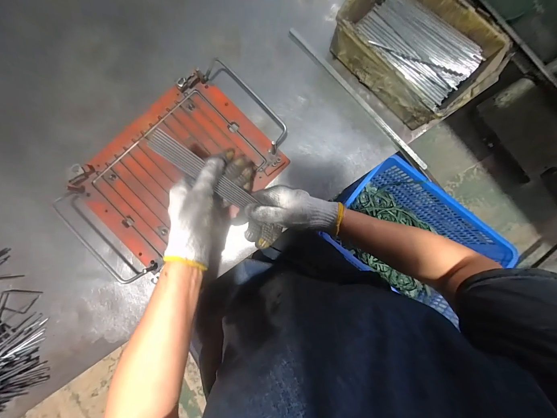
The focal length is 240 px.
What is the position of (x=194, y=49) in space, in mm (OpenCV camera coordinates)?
(-160, -302, 448)

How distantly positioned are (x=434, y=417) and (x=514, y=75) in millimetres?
1575

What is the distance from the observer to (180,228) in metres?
0.28

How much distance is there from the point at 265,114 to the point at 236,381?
40.0 cm

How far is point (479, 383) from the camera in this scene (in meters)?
0.16

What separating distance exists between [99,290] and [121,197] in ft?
0.53

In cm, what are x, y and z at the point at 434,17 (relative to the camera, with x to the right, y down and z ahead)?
(27.0, -33.1, 40.9)

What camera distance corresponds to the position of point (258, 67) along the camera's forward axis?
44.1cm

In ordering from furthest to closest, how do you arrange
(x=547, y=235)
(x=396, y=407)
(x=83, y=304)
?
(x=547, y=235)
(x=83, y=304)
(x=396, y=407)

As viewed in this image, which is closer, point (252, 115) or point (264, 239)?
point (264, 239)

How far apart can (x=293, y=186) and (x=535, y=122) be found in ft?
4.19

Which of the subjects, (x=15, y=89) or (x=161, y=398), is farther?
(x=15, y=89)

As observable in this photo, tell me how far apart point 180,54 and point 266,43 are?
16.4 cm

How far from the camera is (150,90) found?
44.6 centimetres

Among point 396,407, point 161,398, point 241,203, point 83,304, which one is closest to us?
point 396,407

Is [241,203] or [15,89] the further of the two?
[15,89]

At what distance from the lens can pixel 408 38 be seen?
1.331 ft

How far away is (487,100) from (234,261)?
1387 mm

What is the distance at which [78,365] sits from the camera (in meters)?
0.40

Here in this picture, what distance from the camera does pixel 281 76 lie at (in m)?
0.44

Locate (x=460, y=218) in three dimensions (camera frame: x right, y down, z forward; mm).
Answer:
(679, 35, 880)

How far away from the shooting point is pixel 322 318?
9.85 inches

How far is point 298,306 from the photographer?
0.29m
